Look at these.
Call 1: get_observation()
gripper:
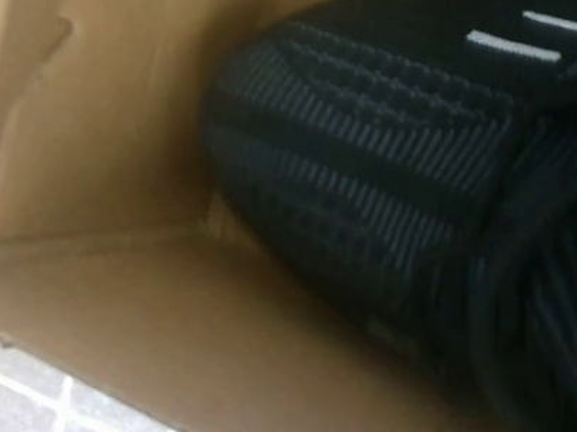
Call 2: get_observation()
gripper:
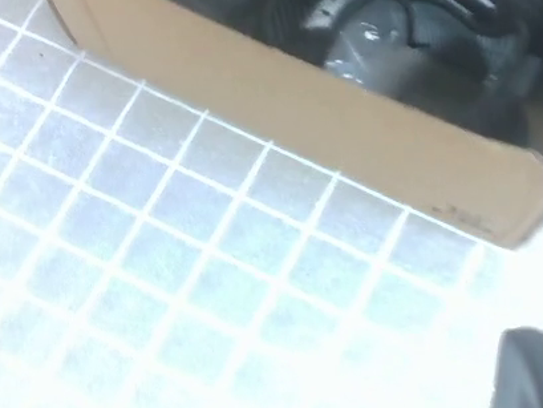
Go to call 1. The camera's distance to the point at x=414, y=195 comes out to 17.8 centimeters.
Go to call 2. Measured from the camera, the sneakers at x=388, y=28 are 47.7 centimeters away.
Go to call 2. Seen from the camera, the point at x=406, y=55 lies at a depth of 47.8 centimeters.
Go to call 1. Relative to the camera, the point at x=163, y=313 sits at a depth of 21.2 centimeters.
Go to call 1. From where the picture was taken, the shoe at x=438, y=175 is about 17.4 centimeters away.
